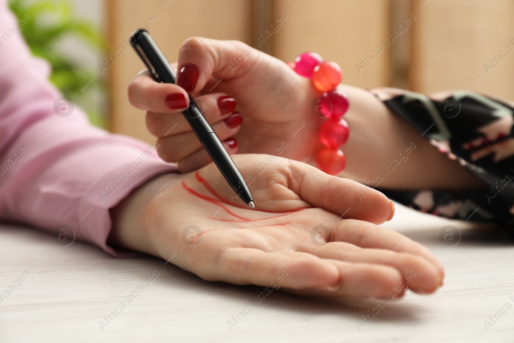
Query: Estimate the distance that separates the pink bead at (334,132) and the pen barrel at (225,165). Reply in plain English.
Result: Just about 12.9 cm.
Query: Estimate the distance that separates the beaded bracelet at (327,109) and the pen clip at (147,62). Reply in plain English.
Result: Just about 13.0 cm.
Query: Estimate the distance that separates the red bead at (327,76) and the black ballpoint pen at (190,113). Reply in plain English.
Result: Just about 11.3 cm.
Query: width of the red bead at (327,76)? Reply in plain English.
Result: It measures about 1.9 cm.
Query: Ignore everything else; how wide is the black ballpoint pen at (190,113)? Reply in plain English.
Result: About 0.9 cm, judging by the image.
Query: Give your best guess for how wide the pink bead at (334,132) is. Reply in plain English.
Result: Around 2.0 cm, I'd say.
Query: Is the pen barrel at (225,165)'s width under 2 cm?
Result: Yes
Query: What is the real-world size of the black ballpoint pen at (190,113) at its longest? Reply in plain English.
Result: Roughly 12.1 cm at its longest.
